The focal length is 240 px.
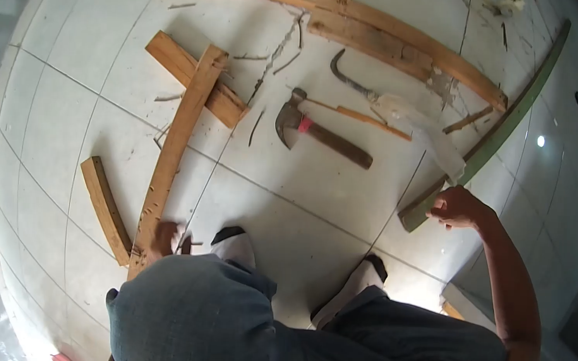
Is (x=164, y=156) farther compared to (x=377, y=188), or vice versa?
(x=377, y=188)

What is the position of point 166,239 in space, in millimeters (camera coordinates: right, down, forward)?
(-212, 105, 370)

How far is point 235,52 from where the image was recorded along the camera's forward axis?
0.456 metres

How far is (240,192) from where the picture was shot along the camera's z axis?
0.503 meters

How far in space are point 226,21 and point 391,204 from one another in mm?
559

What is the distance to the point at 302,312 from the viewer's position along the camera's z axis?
55.2 cm

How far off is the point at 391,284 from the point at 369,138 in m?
0.371

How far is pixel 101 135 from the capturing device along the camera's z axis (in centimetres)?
46.8

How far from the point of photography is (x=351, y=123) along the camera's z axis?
47.9 cm

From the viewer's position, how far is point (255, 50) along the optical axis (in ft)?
1.496

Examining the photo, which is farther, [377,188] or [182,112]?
[377,188]

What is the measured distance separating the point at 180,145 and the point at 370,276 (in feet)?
1.626

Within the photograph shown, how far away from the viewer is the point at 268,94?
470 millimetres

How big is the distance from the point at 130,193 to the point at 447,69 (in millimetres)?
855

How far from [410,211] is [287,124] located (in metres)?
0.325

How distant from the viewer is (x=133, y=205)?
49.9 centimetres

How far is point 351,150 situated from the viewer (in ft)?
1.577

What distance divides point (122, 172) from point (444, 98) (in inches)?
32.19

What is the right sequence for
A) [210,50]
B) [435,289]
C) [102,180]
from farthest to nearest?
[435,289]
[102,180]
[210,50]

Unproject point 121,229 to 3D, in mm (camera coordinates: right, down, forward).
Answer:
(-423, 128, 489)

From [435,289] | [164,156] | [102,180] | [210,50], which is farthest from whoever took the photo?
[435,289]

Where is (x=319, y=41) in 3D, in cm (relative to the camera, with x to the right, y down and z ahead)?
(7.0, -29.8, 45.0)
